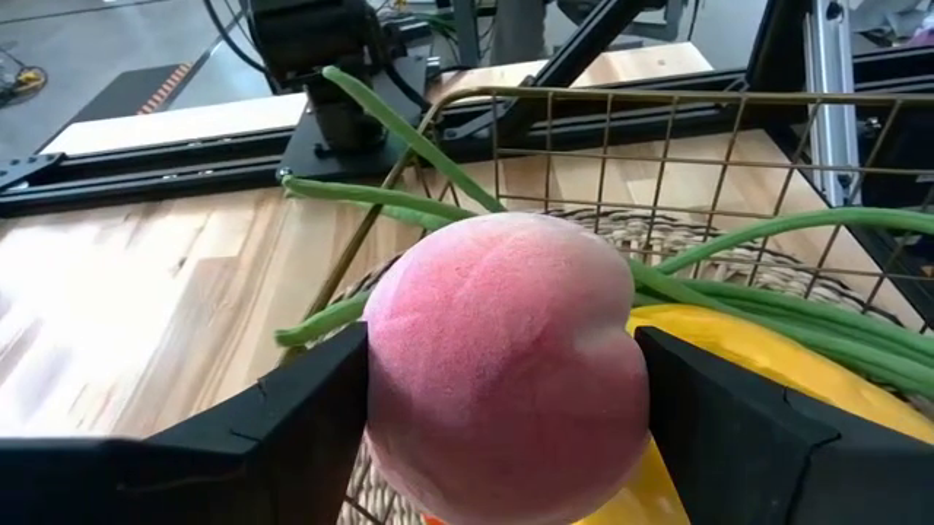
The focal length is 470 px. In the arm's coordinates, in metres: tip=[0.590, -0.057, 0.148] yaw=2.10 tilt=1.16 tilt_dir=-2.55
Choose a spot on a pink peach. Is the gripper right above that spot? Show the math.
Pink peach: pixel (502, 350)
Spot straight below the gripper: (513, 348)
Offset right in the image ≈ -0.001 m
Offset up in the image ≈ -0.017 m
Image right, in the arm's axes = (cos(yaw), sin(yaw)) = (cos(2.10), sin(2.10)) = (-0.505, 0.863)
Image up, in the arm's axes = (-sin(yaw), cos(yaw)) = (-0.863, -0.505)
Move = offset right × image right + offset up × image up = -0.001 × (-0.505, 0.863) + (-0.017) × (-0.863, -0.505) = (0.015, 0.008) m
Target = tip + move = (0.590, -0.057) + (0.015, 0.008) = (0.605, -0.049) m
Distance to move = √(0.015² + 0.008²) = 0.017 m
Lined up (within 0.02 m)? 0.017 < 0.02, so yes
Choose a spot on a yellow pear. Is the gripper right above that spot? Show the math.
Yellow pear: pixel (759, 343)
Spot straight below the gripper: (513, 348)
Offset right in the image ≈ 0.106 m
Offset up in the image ≈ 0.060 m
Image right, in the arm's axes = (cos(yaw), sin(yaw)) = (cos(2.10), sin(2.10)) = (-0.505, 0.863)
Image up, in the arm's axes = (-sin(yaw), cos(yaw)) = (-0.863, -0.505)
Move = offset right × image right + offset up × image up = 0.106 × (-0.505, 0.863) + 0.060 × (-0.863, -0.505) = (-0.105, 0.061) m
Target = tip + move = (0.590, -0.057) + (-0.105, 0.061) = (0.485, 0.004) m
Distance to move = √((-0.105)² + 0.061²) = 0.121 m
Lined up (within 0.02 m)? 0.121 ≥ 0.02, so no
